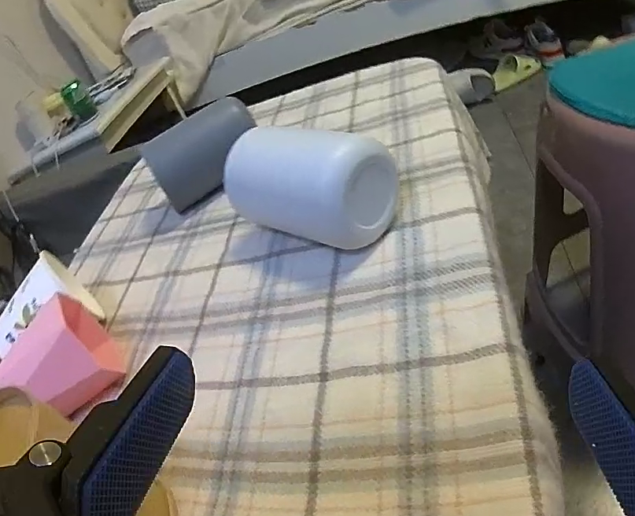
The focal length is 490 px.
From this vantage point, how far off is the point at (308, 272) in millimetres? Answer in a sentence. The distance between the lens and the point at (308, 272) is 305 mm.
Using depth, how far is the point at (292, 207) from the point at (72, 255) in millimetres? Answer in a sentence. Measured in 3D, the distance from the point at (292, 207) to the point at (72, 255) is 861 mm.
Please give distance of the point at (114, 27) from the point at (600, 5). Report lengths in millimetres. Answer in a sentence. The vector from the point at (114, 27) to the point at (600, 5) has a length of 1854 mm.
